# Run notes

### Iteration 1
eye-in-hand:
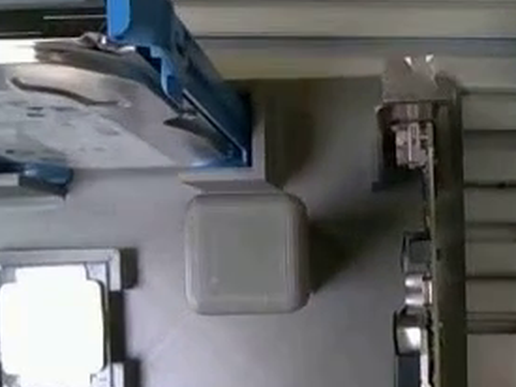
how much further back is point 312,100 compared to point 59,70 13.6 cm.
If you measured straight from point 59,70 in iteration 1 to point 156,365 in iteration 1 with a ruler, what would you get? 16.9 cm.
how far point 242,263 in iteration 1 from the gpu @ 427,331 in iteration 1 8.4 cm.

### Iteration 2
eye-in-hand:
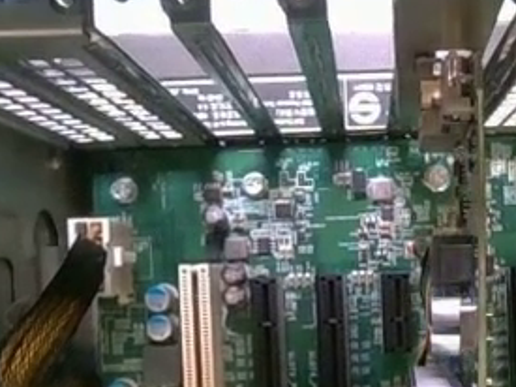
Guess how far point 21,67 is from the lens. 15.7 cm.
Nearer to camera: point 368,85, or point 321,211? Point 368,85.
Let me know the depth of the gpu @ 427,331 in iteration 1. 23.4 cm.
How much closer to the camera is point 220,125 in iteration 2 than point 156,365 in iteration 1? 10.4 cm.
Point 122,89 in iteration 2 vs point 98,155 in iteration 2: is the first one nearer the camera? Yes.
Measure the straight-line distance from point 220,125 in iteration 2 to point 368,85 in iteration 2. 5.3 cm.
